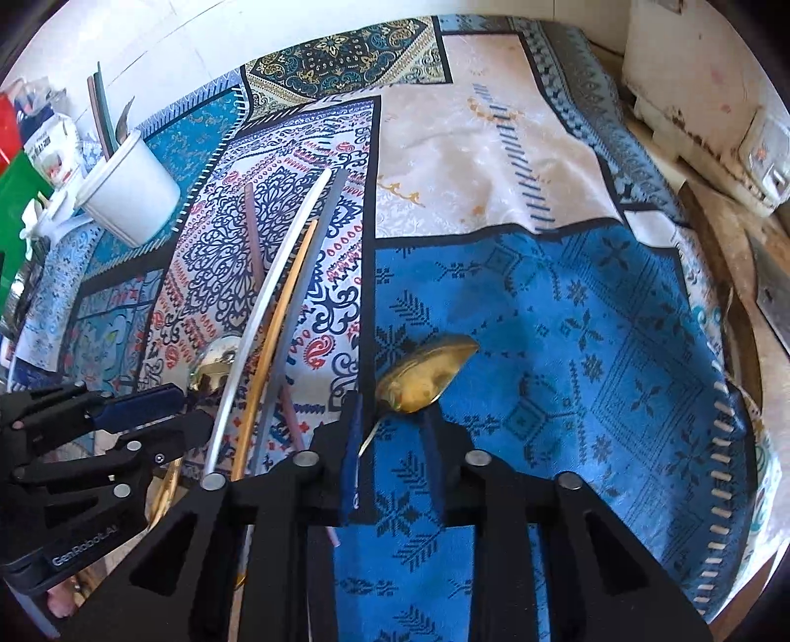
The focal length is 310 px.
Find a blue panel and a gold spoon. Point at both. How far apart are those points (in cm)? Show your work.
Blue panel: at (568, 346), depth ≈ 11.9 cm
Gold spoon: at (425, 376), depth ≈ 11.5 cm
Gap across the image ≈ 6.7 cm
Depth gap = 11.9 - 11.5 = 0.4 cm
Distance = √(gap across the image² + depth gap²) = √(6.7² + 0.4²) = 6.7 cm
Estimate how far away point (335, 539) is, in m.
0.107
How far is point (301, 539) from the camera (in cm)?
5.4
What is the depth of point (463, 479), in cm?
7.3
